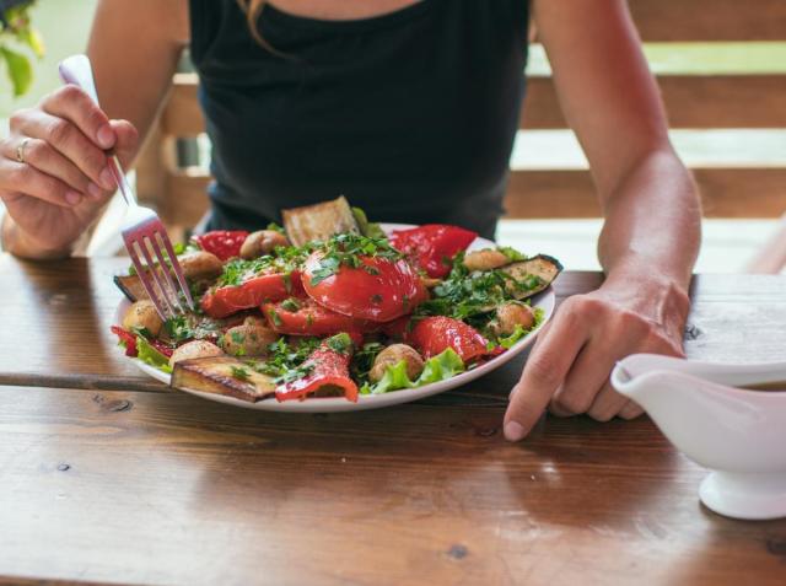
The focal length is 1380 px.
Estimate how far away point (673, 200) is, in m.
1.038
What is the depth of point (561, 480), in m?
0.808
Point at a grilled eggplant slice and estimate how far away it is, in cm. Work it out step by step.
Location: (222, 378)
Edges: (173, 370), (274, 387)
Size in the image = √((274 - 173)² + (387 - 370)²) = 102 px
Real size ≈ 6.2 cm
Distance from the camera = focal length × real size / size in the image = 1380 × 6.2 / 102 = 83.9 cm
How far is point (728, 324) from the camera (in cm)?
100.9
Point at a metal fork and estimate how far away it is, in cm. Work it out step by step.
Location: (138, 220)
Edges: (71, 58), (177, 313)
Size in the image = √((177 - 71)² + (313 - 58)²) = 276 px
Real size ≈ 19.5 cm
Distance from the camera = focal length × real size / size in the image = 1380 × 19.5 / 276 = 97.5 cm
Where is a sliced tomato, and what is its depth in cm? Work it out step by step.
Location: (367, 288)
Edges: (303, 283), (428, 293)
Size in the image = √((428 - 303)² + (293 - 283)²) = 125 px
Real size ≈ 8.0 cm
Distance from the camera = focal length × real size / size in the image = 1380 × 8.0 / 125 = 88.3 cm
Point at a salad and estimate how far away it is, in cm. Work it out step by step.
Location: (333, 307)
Edges: (112, 329), (554, 278)
Size in the image = √((554 - 112)² + (329 - 278)²) = 445 px
Real size ≈ 29.4 cm
Distance from the camera = focal length × real size / size in the image = 1380 × 29.4 / 445 = 91.2 cm
